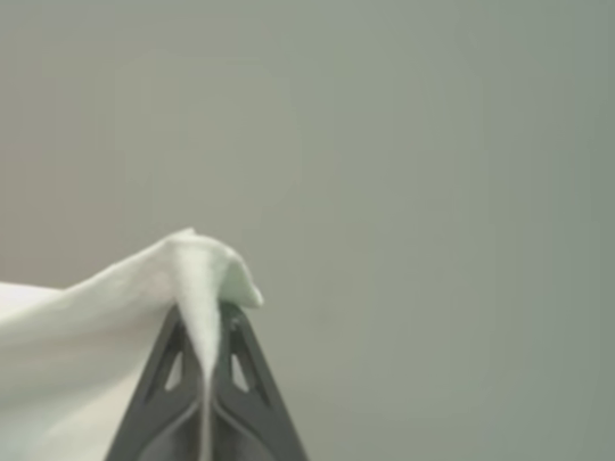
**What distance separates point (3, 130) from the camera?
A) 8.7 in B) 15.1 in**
A

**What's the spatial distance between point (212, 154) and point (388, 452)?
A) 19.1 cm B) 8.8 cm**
A

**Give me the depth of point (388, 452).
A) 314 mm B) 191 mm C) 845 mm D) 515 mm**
A

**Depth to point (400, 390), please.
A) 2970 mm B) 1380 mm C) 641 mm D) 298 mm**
D

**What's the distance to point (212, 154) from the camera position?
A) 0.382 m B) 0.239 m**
B

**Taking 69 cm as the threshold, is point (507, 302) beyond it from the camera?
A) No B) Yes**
A

